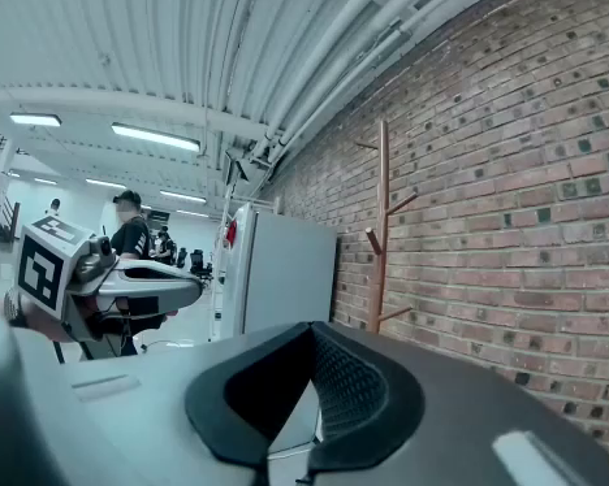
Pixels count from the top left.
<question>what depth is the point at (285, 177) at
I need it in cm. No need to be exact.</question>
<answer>around 254 cm</answer>
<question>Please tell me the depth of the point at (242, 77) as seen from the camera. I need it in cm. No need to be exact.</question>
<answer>around 154 cm</answer>
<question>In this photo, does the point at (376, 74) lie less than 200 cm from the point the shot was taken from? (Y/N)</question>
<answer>Y</answer>
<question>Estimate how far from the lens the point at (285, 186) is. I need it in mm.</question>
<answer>around 2451 mm</answer>
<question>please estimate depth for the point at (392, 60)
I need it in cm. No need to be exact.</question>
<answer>around 88 cm</answer>
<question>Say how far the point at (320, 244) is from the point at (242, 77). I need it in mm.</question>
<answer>around 1854 mm</answer>
